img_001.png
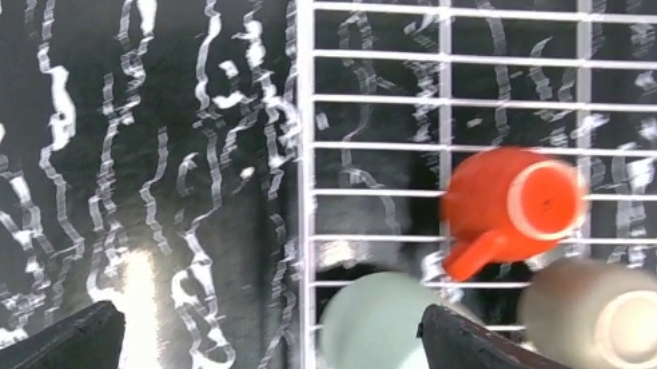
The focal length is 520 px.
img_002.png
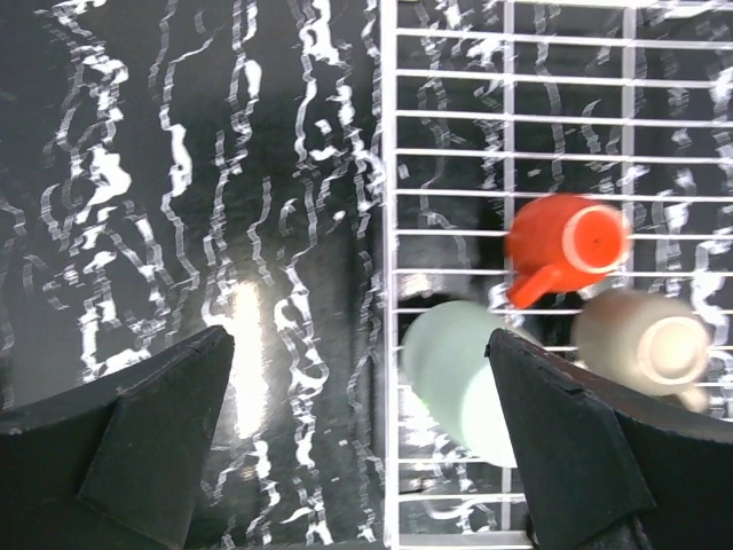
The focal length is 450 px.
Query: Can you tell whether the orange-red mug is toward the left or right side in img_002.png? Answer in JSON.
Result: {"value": "right"}
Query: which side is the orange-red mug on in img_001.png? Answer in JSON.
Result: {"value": "right"}
